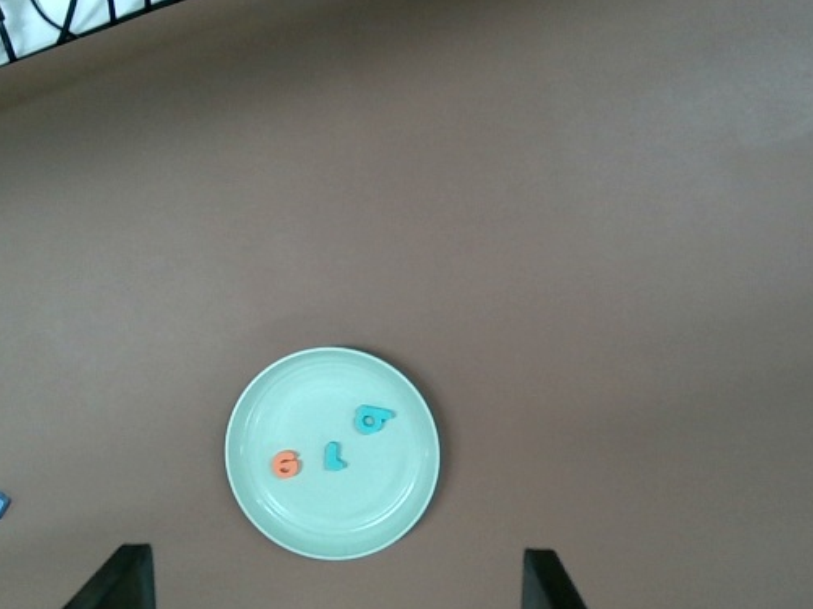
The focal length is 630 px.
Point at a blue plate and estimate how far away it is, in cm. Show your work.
Location: (336, 408)
Edge pixels: (226, 453), (438, 453)
Size in pixels = 438 − 226 = 212 px
Physical size ≈ 19.9 cm
Depth = focal length × physical size ÷ size in pixels = 630 × 19.9 ÷ 212 = 59.1 cm
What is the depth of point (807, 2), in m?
0.545
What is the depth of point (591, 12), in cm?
55.9
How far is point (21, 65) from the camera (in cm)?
59.9
